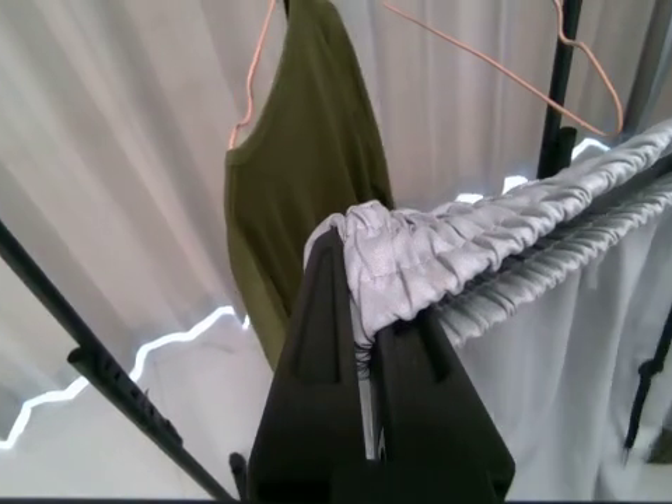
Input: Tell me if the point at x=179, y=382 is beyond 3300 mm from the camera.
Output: no
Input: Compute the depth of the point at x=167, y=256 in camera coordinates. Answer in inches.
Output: Estimated at 51.4 in.
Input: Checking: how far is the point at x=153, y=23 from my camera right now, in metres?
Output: Maybe 0.942 m.
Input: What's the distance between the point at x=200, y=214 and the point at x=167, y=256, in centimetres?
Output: approx 16.8 cm
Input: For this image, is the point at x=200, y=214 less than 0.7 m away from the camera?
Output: no
